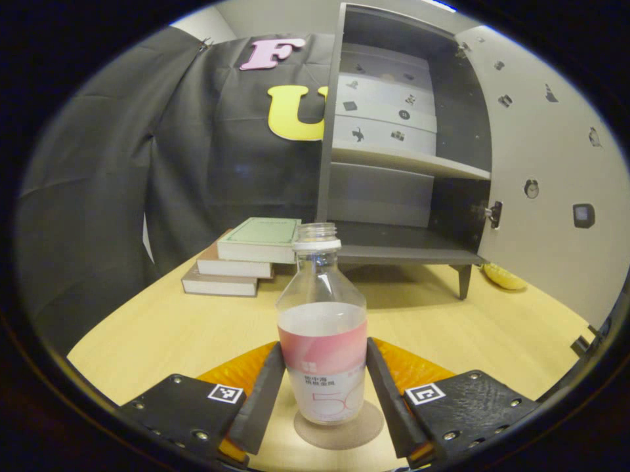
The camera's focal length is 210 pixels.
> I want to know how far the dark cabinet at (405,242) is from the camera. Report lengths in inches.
~16.7 inches.
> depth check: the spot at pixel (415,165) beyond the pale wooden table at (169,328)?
Yes.
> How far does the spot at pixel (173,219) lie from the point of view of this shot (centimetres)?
~78.1 centimetres.
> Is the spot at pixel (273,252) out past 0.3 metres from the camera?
Yes.
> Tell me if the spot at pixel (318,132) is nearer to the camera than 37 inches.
Yes.
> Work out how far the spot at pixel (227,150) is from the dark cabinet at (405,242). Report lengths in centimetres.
~75.5 centimetres.
